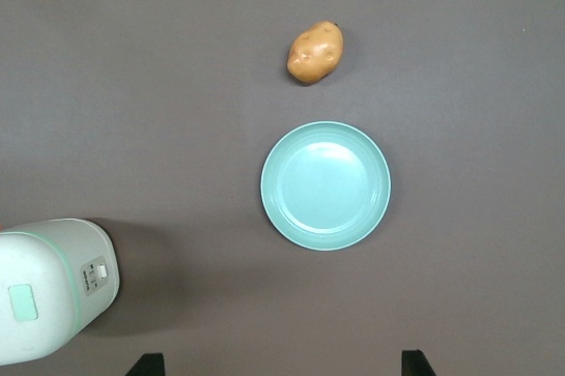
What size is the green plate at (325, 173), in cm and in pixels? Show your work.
Physical size: about 19.8 cm
Edges: (326, 121), (326, 250)
Apparent size = 250 - 121 = 129 px
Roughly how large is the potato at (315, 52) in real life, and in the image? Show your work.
Physical size: about 9.0 cm
Edges: (289, 71), (341, 34)
Apparent size = sqrt((341 - 289)^2 + (71 - 34)^2) = 64 px
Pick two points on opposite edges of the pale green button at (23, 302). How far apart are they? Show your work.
Physical size: about 4.4 cm
Edges: (19, 285), (27, 320)
Apparent size = sqrt((27 - 19)^2 + (320 - 285)^2) = 36 px
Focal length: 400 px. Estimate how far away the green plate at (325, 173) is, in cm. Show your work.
Distance from the camera = focal length * physical size / apparent size = 400 * 19.8 / 129 = 61.4 cm
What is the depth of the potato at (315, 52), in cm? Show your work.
Distance from the camera = focal length * physical size / apparent size = 400 * 9.0 / 64 = 56.2 cm
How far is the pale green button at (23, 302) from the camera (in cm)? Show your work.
Distance from the camera = focal length * physical size / apparent size = 400 * 4.4 / 36 = 48.9 cm
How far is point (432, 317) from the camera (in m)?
0.67
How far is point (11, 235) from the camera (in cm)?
47.6
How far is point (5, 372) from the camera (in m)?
0.67
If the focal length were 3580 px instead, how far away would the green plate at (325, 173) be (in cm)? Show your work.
Distance from the camera = focal length * physical size / apparent size = 3580 * 19.8 / 129 = 549.5 cm
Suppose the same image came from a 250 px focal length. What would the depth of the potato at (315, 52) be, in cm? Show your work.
Distance from the camera = focal length * physical size / apparent size = 250 * 9.0 / 64 = 35.2 cm
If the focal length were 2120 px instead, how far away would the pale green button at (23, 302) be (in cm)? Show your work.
Distance from the camera = focal length * physical size / apparent size = 2120 * 4.4 / 36 = 259.1 cm
